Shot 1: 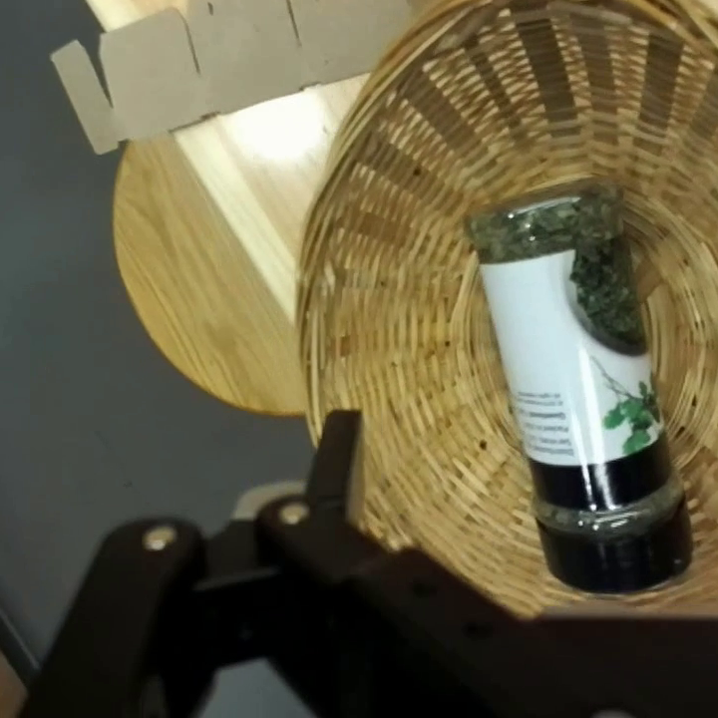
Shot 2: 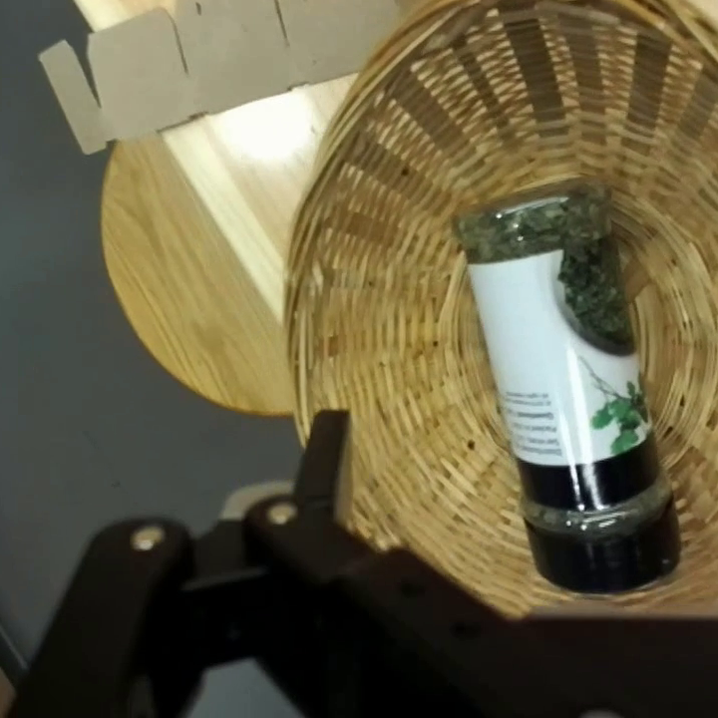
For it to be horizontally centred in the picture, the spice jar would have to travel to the left.
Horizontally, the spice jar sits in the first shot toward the right.
